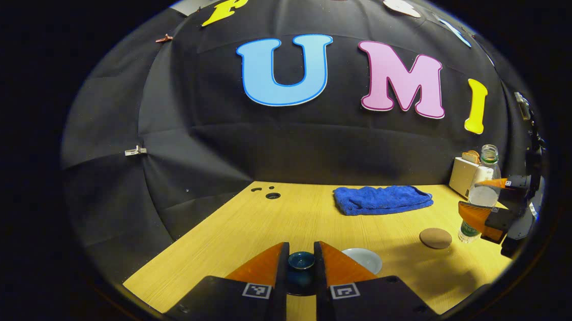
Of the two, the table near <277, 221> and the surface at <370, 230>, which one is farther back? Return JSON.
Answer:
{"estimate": "table near <277, 221>"}
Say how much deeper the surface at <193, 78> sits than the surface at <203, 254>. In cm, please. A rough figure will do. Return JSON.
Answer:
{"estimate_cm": 27}
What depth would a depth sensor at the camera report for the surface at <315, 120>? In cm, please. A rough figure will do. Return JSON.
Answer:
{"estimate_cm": 52}
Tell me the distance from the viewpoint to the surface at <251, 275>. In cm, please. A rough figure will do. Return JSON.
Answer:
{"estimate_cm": 8}
